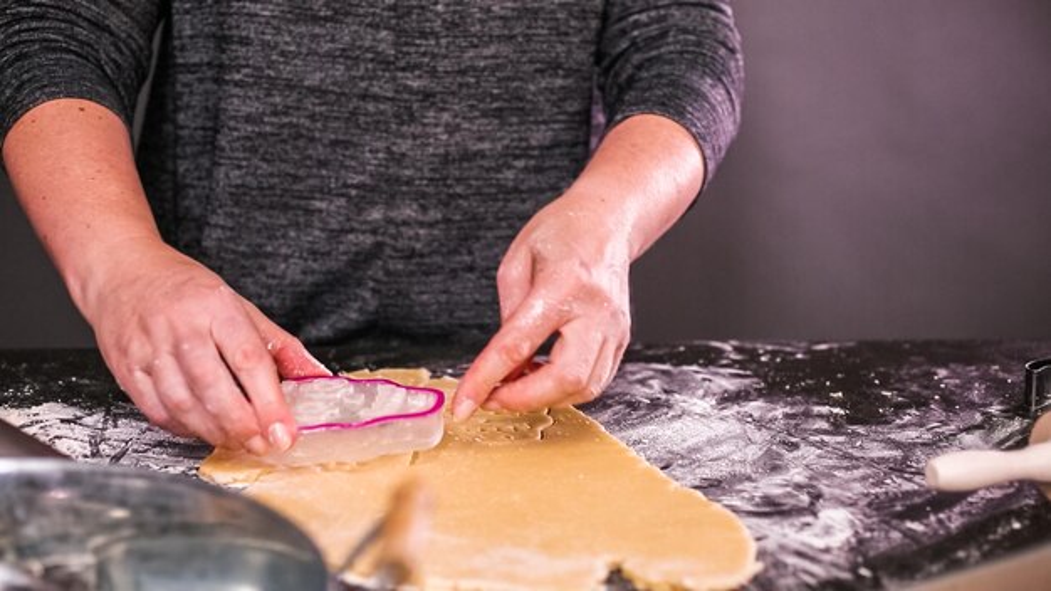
Q1. Check whether the distance from the camera to the translucent plastic cookie cutter is below 2 metres.
A1. yes

Q2. I'm trying to figure out if the spot at pixel [380, 311] or the spot at pixel [128, 269] is closer to the camera. Which?
A2. the spot at pixel [128, 269]

Q3. How much distance separates the camera from the spot at pixel [71, 7]?
A3. roughly 1.29 metres

Q4. How far do you reckon the translucent plastic cookie cutter at [360, 420] is from the spot at pixel [128, 269]?
A4. roughly 0.16 metres

